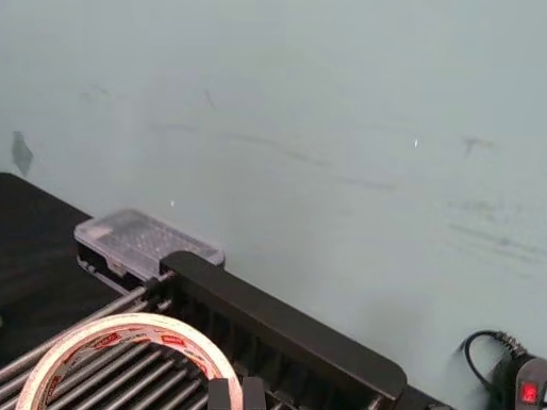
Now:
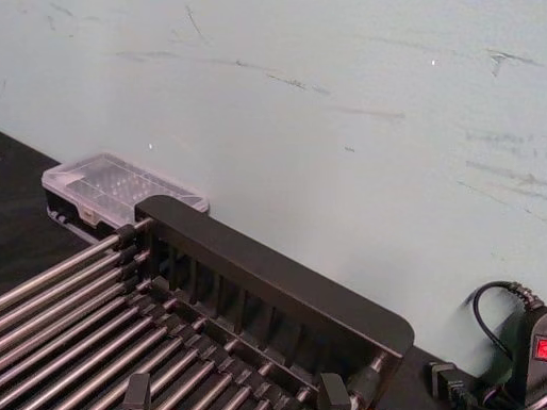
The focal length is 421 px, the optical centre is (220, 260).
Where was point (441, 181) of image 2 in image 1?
[429, 241]
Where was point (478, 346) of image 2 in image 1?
[473, 390]
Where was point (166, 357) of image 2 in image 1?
[187, 397]
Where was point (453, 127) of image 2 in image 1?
[437, 196]
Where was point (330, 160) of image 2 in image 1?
[332, 220]
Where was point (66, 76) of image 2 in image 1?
[98, 140]
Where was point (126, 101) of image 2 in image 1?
[151, 164]
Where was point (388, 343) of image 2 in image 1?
[383, 387]
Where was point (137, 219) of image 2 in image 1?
[161, 272]
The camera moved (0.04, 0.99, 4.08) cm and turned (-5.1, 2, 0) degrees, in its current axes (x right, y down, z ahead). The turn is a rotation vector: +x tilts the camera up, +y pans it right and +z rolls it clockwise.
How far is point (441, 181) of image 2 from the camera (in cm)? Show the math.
Match in image 1: (429, 241)
Lens distortion: small
Without the rotation = (429, 241) rotated by (5.1, -2, 0) degrees = (413, 204)
Disparity in x = 413 − 441 = -28 px
Pixels from centre = 413 − 220 = 193 px
Depth = (focal length × move right − pixels from centre × move ahead) / disparity = (421 × 0.04 − 193 × 4.08) / (-28) = (16.84 − 787.44) / (-28) = -770.6 / (-28) = 27.5 cm
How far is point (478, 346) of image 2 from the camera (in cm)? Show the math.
Match in image 1: (473, 390)
Lens distortion: small
Without the rotation = (473, 390) rotated by (5.1, -2, 0) degrees = (448, 348)
Disparity in x = 448 − 478 = -30 px
Pixels from centre = 448 − 220 = 228 px
Depth = (focal length × move right − pixels from centre × move ahead) / disparity = (421 × 0.04 − 228 × 4.08) / (-30) = (16.84 − 930.24) / (-30) = -913.4 / (-30) = 30.4 cm
